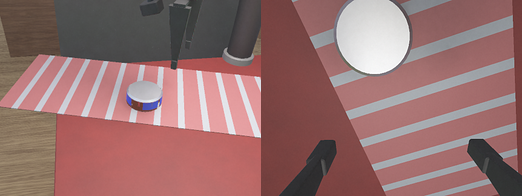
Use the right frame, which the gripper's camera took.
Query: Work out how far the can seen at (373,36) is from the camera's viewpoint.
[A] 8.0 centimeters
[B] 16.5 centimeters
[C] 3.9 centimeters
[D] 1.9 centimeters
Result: B
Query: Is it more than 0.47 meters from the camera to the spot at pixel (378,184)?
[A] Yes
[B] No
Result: B
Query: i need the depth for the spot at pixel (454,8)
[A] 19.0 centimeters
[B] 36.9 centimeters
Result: A
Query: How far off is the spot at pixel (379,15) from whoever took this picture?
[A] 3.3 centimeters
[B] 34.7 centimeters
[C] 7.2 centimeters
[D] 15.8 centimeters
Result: D
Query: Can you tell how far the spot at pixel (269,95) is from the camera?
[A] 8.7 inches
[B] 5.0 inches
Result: A
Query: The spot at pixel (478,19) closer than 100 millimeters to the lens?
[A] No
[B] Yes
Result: A
